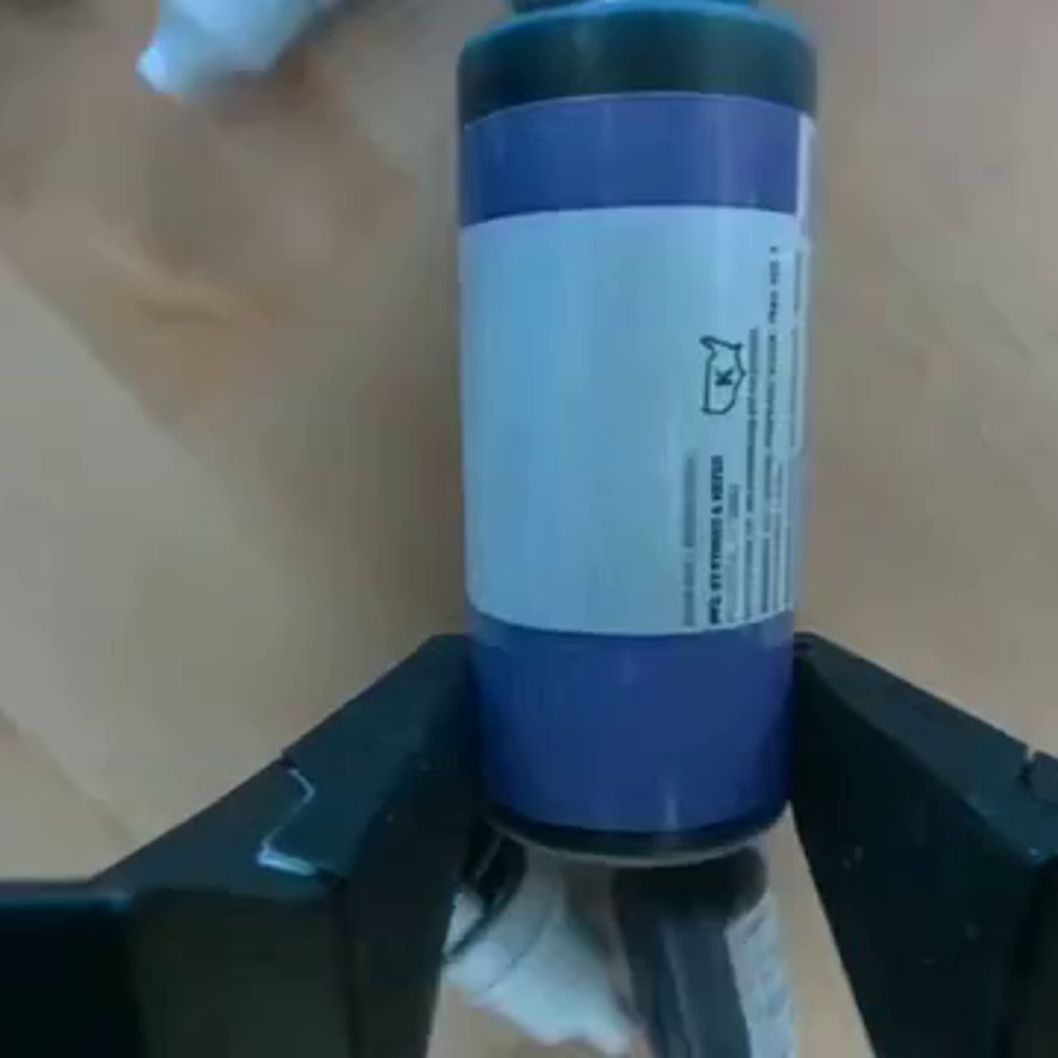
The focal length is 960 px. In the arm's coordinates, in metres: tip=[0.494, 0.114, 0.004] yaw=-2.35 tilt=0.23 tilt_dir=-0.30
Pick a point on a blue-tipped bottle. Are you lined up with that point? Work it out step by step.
Blue-tipped bottle: pixel (633, 98)
Spot straight below the gripper: (646, 688)
Gap right in the picture: about -0.001 m
Gap up in the picture: about 0.058 m
Picture right, in the arm's axes = (cos(yaw), sin(yaw)) = (cos(-2.35), sin(-2.35)) = (-0.703, -0.711)
Picture up, in the arm's axes = (-sin(yaw), cos(yaw)) = (0.711, -0.703)
Move = gap right * picture right + gap up * picture up = -0.001 * (-0.703, -0.711) + 0.058 * (0.711, -0.703) = (0.042, -0.040) m
Goal = tip + move = (0.494, 0.114) + (0.042, -0.040) = (0.536, 0.074) m
Distance to move = sqrt(0.042^2 + (-0.040)^2) = 0.058 m
Lined up (within 0.02 m)? 0.058 >= 0.02, so no
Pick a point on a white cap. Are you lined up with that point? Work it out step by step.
White cap: pixel (530, 971)
Spot straight below the gripper: (646, 688)
Gap right in the picture: about -0.010 m
Gap up in the picture: about -0.025 m
Picture right, in the arm's axes = (cos(yaw), sin(yaw)) = (cos(-2.35), sin(-2.35)) = (-0.703, -0.711)
Picture up, in the arm's axes = (-sin(yaw), cos(yaw)) = (0.711, -0.703)
Move = gap right * picture right + gap up * picture up = -0.010 * (-0.703, -0.711) + (-0.025) * (0.711, -0.703) = (-0.011, 0.025) m
Goal = tip + move = (0.494, 0.114) + (-0.011, 0.025) = (0.483, 0.139) m
Distance to move = sqrt((-0.011)^2 + 0.025^2) = 0.027 m
Lined up (within 0.02 m)? 0.027 >= 0.02, so no
